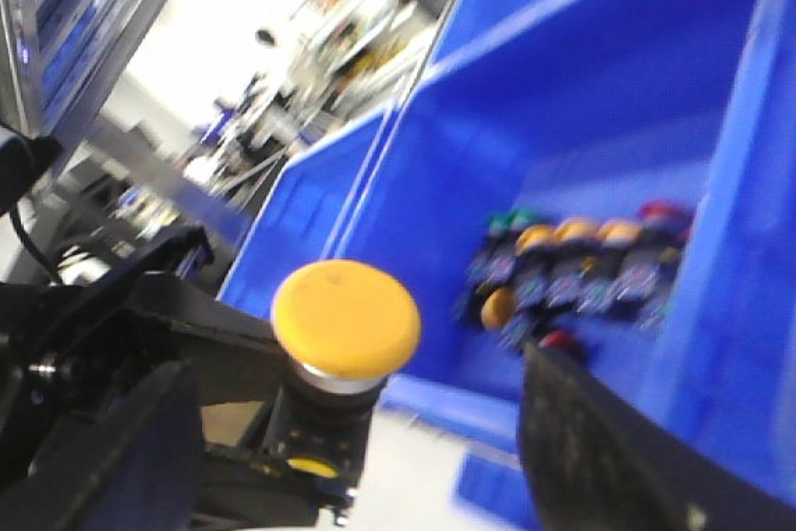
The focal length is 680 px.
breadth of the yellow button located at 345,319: 3.6 centimetres.
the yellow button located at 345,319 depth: 16.0 centimetres.
